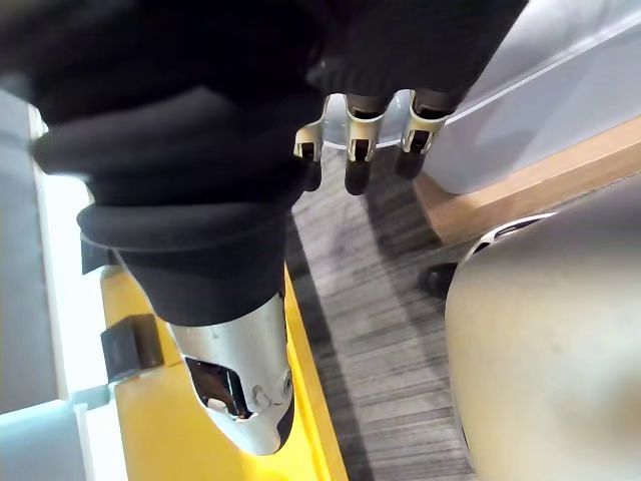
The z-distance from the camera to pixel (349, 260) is 68 cm.
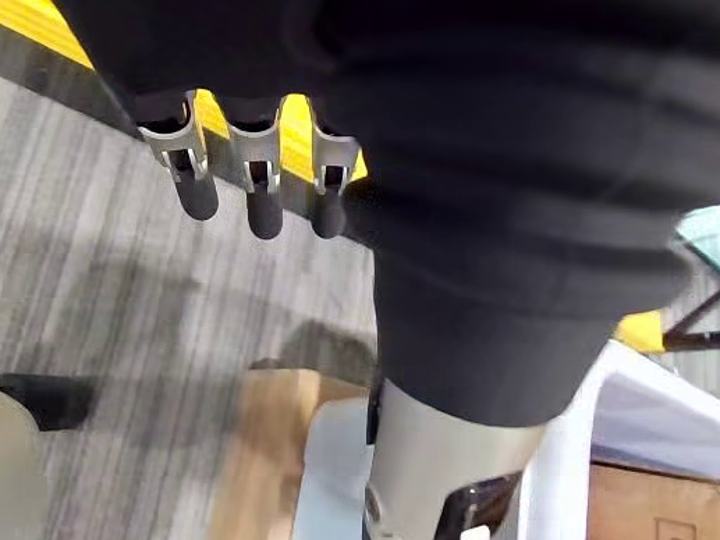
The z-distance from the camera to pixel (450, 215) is 7 cm.
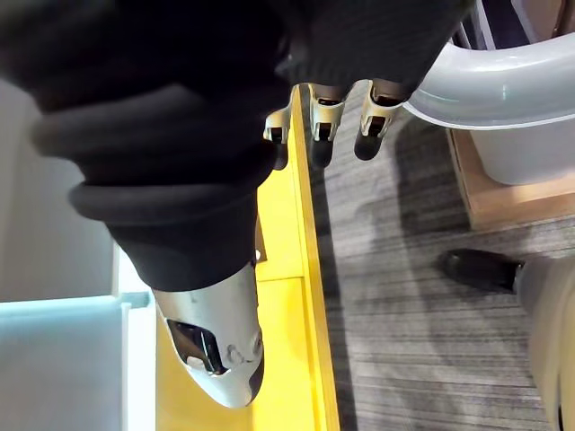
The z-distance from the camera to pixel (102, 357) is 83 cm.
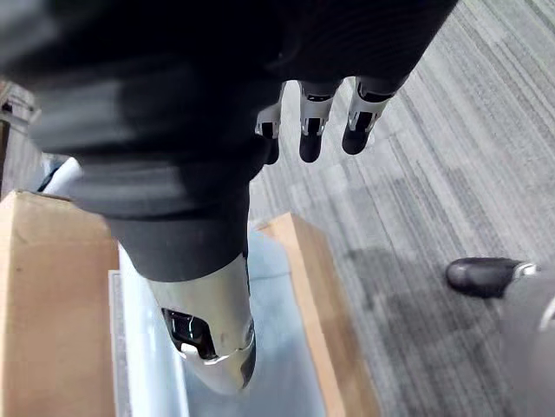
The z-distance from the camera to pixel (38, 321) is 15 cm.
